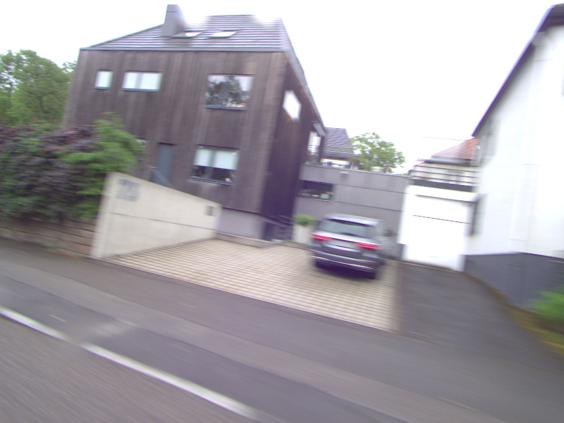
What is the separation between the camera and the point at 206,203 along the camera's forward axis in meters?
10.9

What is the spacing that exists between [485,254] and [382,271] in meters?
4.89

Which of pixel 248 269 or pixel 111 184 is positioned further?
pixel 248 269

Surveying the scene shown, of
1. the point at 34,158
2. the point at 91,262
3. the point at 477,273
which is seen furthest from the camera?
the point at 477,273

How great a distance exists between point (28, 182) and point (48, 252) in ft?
4.98

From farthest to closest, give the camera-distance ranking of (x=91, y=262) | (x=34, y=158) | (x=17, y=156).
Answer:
1. (x=17, y=156)
2. (x=34, y=158)
3. (x=91, y=262)

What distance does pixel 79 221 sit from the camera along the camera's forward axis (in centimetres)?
771

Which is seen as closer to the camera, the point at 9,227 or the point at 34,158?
the point at 34,158

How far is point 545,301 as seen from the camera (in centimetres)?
787

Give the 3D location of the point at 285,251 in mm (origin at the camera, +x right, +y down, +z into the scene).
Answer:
(120, 1243, 11293)

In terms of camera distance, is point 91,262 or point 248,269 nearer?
point 91,262

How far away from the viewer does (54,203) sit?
7.82 metres

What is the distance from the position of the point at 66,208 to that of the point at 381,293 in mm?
7158

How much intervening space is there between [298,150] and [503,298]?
10.2m

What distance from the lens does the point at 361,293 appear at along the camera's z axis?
7.44 meters

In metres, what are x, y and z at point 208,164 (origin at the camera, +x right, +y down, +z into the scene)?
(-2.89, -1.78, 13.82)

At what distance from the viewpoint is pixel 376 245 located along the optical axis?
26.9ft

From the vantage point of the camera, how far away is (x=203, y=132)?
1384cm

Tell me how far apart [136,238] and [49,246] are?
1858mm

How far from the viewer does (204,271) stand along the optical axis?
743 cm

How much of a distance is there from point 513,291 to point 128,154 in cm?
943

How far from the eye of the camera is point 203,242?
10.6 meters

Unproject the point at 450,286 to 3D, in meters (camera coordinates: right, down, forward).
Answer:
(4.55, 1.95, 9.33)
